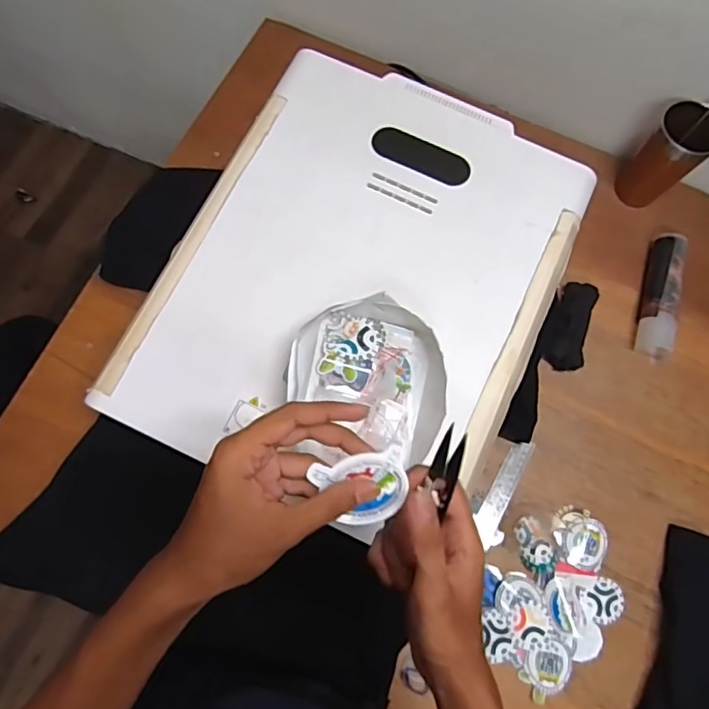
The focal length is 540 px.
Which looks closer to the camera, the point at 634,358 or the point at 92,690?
the point at 92,690

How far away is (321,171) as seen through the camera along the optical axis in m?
0.633

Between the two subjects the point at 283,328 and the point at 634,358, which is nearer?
the point at 283,328

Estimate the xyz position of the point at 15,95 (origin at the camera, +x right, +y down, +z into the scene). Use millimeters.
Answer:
(-1213, -926, 1937)

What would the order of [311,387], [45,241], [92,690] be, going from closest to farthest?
[92,690] < [311,387] < [45,241]

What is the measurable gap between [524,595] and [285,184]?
1.894ft

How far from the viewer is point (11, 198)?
1.681 meters

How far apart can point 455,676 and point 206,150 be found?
0.780m

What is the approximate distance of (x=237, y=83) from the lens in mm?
858

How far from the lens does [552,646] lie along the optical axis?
2.154ft

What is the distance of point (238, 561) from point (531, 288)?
0.433m

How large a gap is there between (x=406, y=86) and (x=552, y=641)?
706 millimetres

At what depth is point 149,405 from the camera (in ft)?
1.861

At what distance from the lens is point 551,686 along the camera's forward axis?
2.123 feet

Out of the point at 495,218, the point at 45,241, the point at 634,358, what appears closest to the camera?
the point at 495,218

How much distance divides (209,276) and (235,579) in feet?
1.166

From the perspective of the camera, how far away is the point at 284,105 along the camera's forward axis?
663 millimetres

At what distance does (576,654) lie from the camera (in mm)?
661

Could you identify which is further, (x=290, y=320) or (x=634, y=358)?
(x=634, y=358)

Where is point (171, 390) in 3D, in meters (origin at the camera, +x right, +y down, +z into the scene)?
(-0.194, 0.038, 0.575)

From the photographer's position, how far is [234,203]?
0.614 m

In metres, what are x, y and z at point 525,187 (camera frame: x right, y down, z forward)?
(0.201, -0.196, 0.636)

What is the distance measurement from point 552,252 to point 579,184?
0.097 meters
